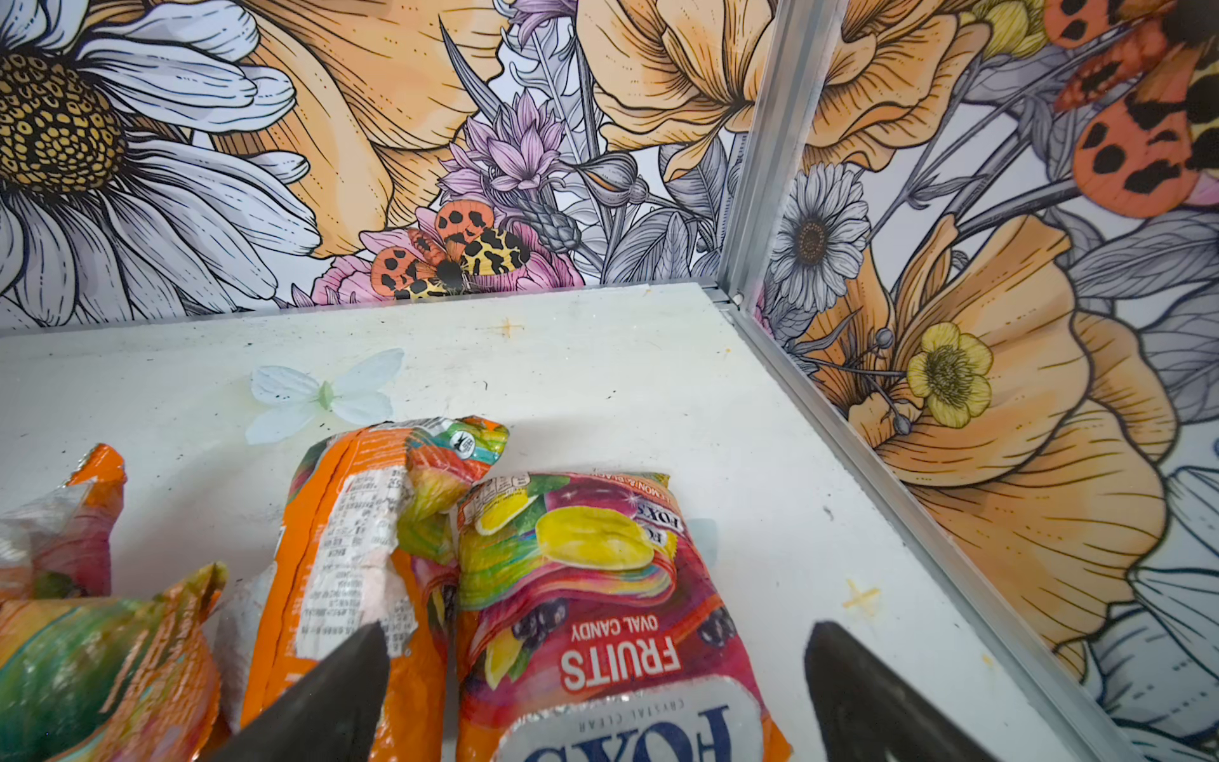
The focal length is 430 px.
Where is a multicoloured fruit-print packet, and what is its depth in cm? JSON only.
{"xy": [603, 662], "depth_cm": 14.7}
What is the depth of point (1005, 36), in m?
0.238
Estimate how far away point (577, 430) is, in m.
0.290
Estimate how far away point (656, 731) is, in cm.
14.0
